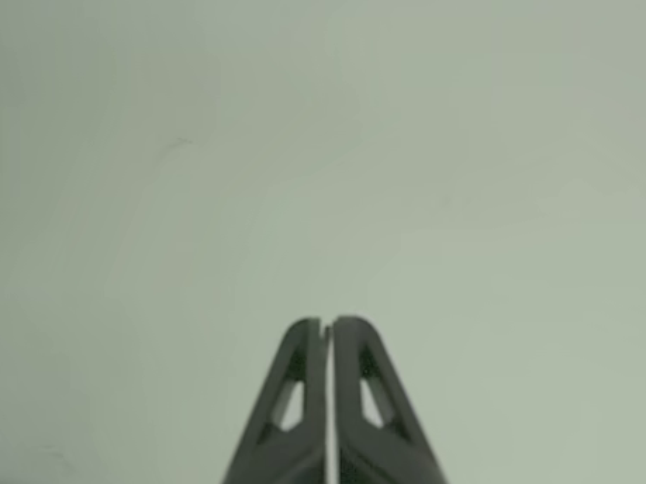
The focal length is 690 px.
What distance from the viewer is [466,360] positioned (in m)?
0.698

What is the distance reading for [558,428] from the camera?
73.7 cm

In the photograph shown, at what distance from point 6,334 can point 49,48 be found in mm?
295

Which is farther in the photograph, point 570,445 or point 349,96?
point 570,445

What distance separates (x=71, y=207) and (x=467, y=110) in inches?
14.29

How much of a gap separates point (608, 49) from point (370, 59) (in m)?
0.193

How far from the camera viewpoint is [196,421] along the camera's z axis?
731 millimetres

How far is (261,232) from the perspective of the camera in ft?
2.091

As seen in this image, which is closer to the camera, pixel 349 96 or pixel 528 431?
pixel 349 96

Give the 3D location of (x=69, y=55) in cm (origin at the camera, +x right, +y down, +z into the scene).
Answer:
(-20.8, -15.3, 57.0)

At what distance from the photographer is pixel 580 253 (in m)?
0.648

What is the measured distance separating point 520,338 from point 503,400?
0.256 ft

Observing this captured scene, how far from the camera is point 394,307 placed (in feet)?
2.197

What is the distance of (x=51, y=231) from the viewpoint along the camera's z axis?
2.087ft

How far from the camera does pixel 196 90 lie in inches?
22.90

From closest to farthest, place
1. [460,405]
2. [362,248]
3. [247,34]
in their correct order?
[247,34], [362,248], [460,405]

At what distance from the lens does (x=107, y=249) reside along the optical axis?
0.644 metres

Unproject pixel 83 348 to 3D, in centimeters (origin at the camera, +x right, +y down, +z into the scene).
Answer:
(-24.4, 10.9, 69.1)

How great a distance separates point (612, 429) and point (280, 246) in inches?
16.42

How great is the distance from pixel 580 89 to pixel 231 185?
307mm

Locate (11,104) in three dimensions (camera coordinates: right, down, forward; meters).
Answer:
(-0.265, -0.117, 0.586)

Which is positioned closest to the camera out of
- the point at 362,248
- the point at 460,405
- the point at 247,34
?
the point at 247,34
